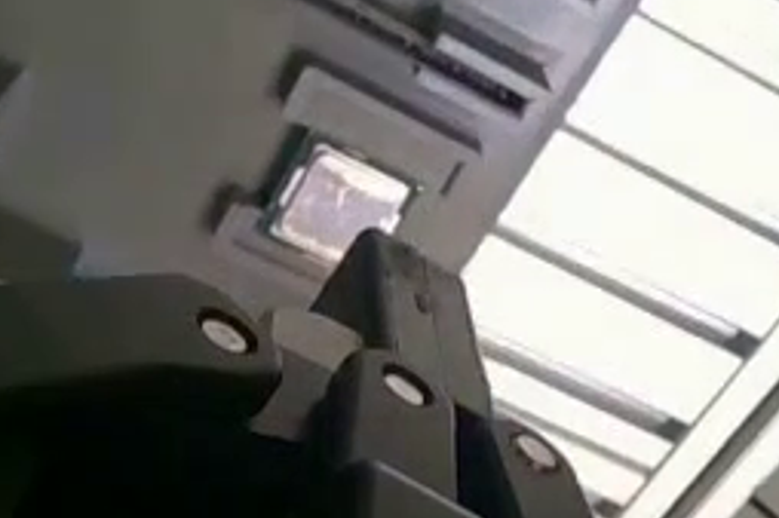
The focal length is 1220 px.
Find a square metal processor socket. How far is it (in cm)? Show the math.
Location: (338, 197)
Opposite edges: (313, 258), (362, 159)
Apparent size = √((362 - 313)² + (258 - 159)²) = 110 px
Real size ≈ 3.4 cm
Distance from the camera = focal length · real size / apparent size = 1220 · 3.4 / 110 = 37.7 cm
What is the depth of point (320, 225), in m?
0.35
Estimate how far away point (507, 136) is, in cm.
35.0
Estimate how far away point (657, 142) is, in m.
0.36
